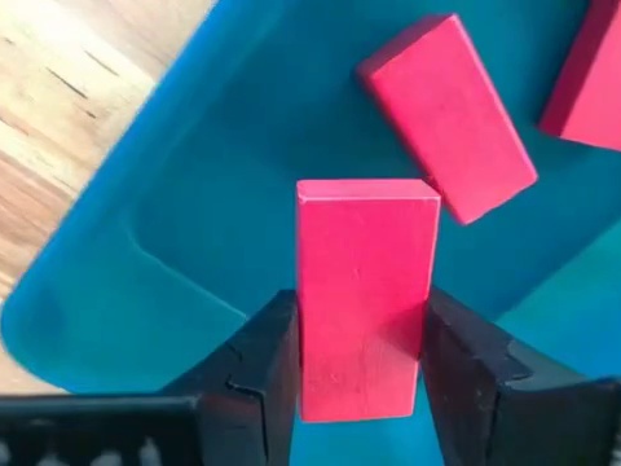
In this image, the depth of the blue bin at column 141, row 277 is roughly 16.7 centimetres.
The straight-line distance between the blue bin at column 141, row 277 and the deep red block at column 362, row 291 is 11.0 centimetres.
The distance between the lens and the surface at column 170, row 322 is 16.4 centimetres.
Looking through the camera, the surface at column 136, row 96 is about 15.0 centimetres away.
